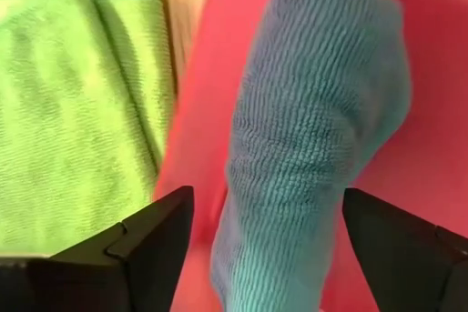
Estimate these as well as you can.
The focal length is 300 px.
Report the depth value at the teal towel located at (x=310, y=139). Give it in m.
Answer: approx. 0.096 meters
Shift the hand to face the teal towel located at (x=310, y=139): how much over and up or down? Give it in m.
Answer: right: 0.010 meters, then up: 0.026 meters
